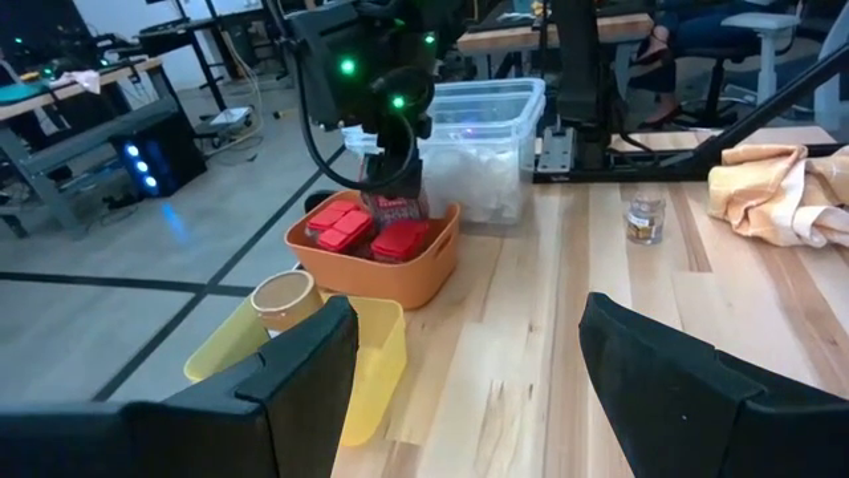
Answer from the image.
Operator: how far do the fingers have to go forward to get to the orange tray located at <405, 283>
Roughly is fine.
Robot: 36cm
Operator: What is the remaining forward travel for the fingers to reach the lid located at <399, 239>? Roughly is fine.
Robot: 38cm
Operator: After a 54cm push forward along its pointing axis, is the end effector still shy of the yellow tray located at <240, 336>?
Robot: no
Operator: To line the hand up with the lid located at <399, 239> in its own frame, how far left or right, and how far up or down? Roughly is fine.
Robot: 5cm left, then 11cm down
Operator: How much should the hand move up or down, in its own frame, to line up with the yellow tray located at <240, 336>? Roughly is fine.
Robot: 20cm down
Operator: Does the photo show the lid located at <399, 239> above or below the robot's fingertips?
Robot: above
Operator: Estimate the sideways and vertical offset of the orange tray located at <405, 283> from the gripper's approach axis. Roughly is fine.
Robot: 4cm left, then 16cm down
